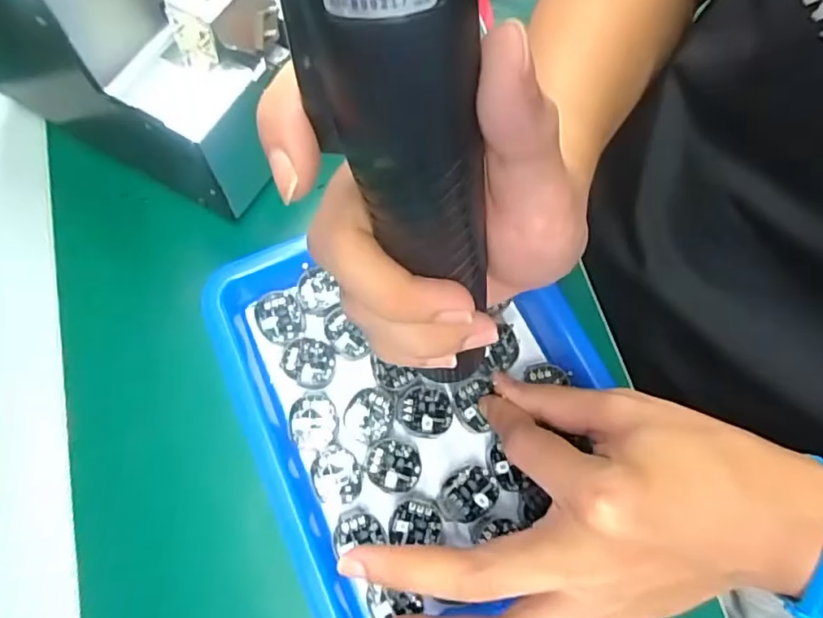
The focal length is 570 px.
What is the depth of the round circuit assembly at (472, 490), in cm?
27.2
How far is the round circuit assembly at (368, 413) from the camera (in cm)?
28.8
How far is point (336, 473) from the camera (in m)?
0.274
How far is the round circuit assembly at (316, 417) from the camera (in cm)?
28.4
